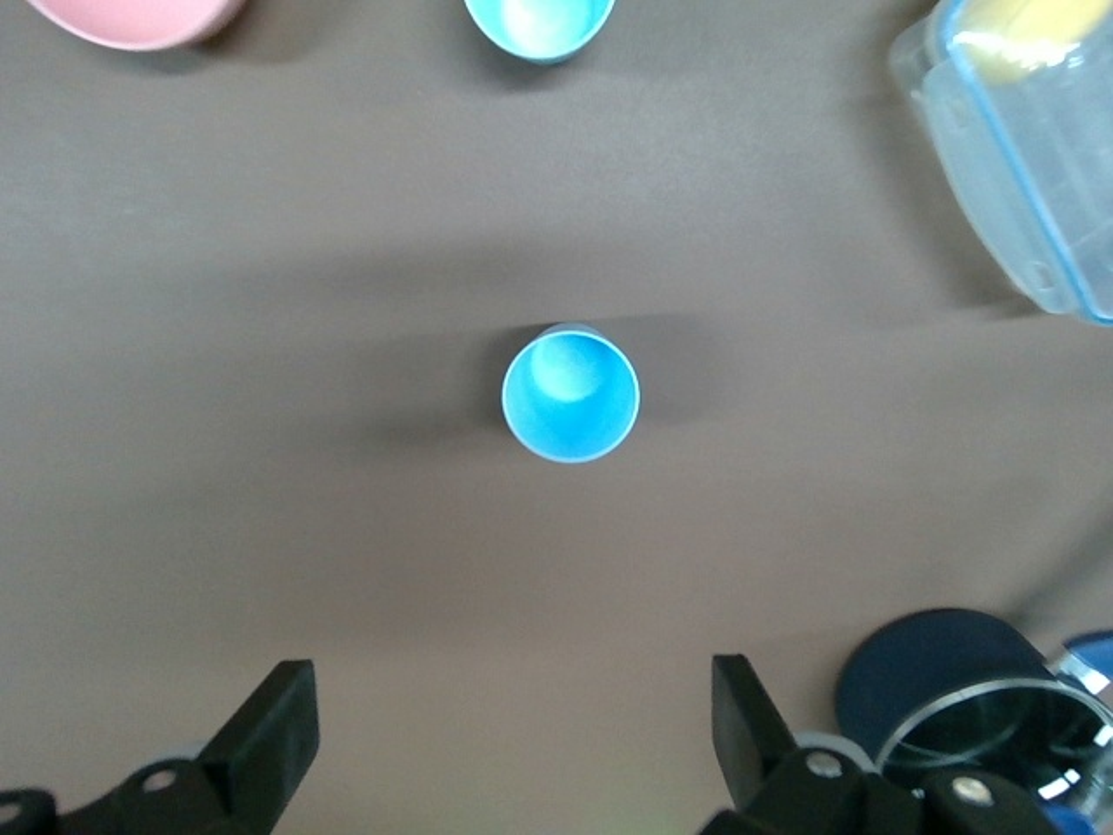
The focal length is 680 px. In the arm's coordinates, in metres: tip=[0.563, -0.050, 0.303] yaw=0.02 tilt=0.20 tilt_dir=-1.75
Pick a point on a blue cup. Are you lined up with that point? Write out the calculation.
Blue cup: at (569, 387)
Spot straight below the gripper: (558, 369)
Gap right in the image ≈ 0.008 m
Gap up in the image ≈ -0.013 m
Image right, in the arm's axes = (cos(yaw), sin(yaw)) = (cos(0.02), sin(0.02)) = (1.000, 0.020)
Image up, in the arm's axes = (-sin(yaw), cos(yaw)) = (-0.020, 1.000)
Move = gap right · image right + gap up · image up = 0.008 · (1.000, 0.020) + (-0.013) · (-0.020, 1.000) = (0.008, -0.013) m
Target = tip + move = (0.563, -0.050) + (0.008, -0.013) = (0.571, -0.063) m
Length of the move = √(0.008² + (-0.013)²) = 0.015 m
Lined up (within 0.02 m)? 0.015 < 0.02, so yes
